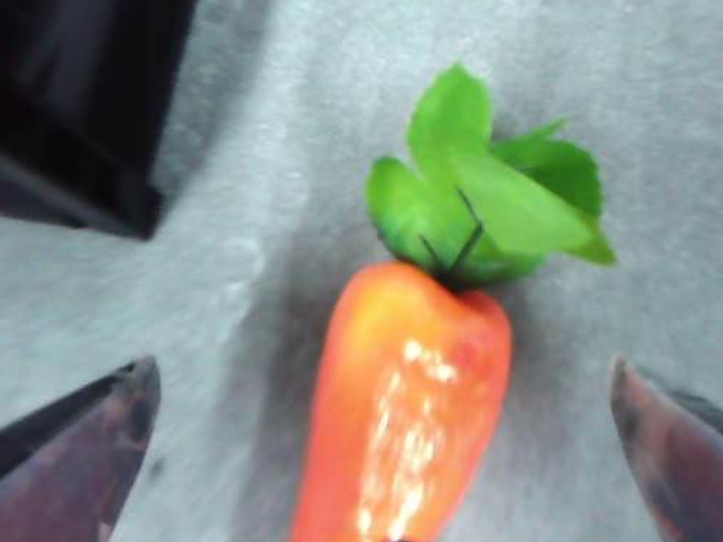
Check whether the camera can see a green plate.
no
